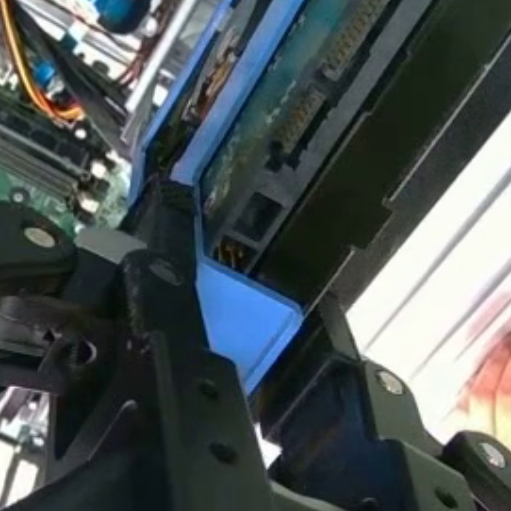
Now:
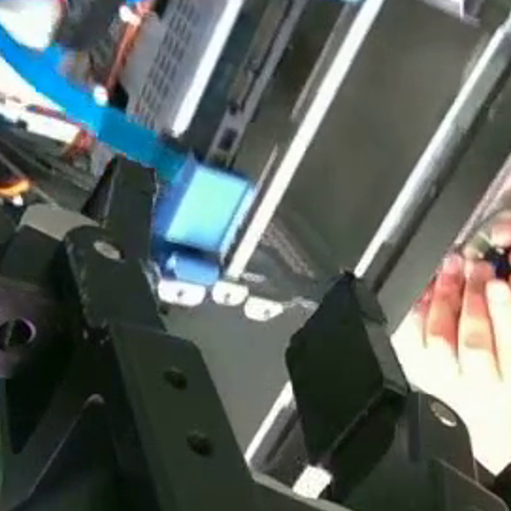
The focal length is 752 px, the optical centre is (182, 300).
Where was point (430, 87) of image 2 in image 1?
hidden
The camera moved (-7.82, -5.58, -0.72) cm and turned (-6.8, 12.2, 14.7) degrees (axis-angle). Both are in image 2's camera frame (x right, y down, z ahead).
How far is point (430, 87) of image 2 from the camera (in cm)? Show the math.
Same point in image 1: hidden, so can't triangulate
Depth by eye ≈ 26.9 cm
